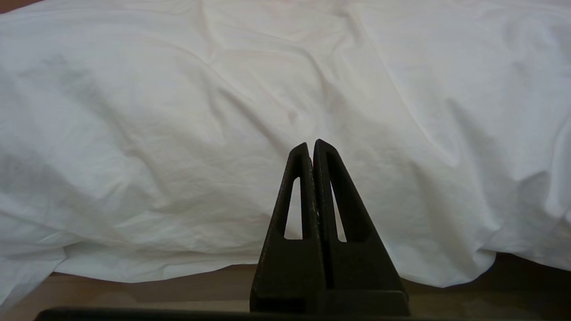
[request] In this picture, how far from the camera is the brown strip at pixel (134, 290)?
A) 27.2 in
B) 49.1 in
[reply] A
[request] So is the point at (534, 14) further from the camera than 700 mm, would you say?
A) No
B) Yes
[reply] A
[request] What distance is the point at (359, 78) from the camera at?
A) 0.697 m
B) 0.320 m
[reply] B
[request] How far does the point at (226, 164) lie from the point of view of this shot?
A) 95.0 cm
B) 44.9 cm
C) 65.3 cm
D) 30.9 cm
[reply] D
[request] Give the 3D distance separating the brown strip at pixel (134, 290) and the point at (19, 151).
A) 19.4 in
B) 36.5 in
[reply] A
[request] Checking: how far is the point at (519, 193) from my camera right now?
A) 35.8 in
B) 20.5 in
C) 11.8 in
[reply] C
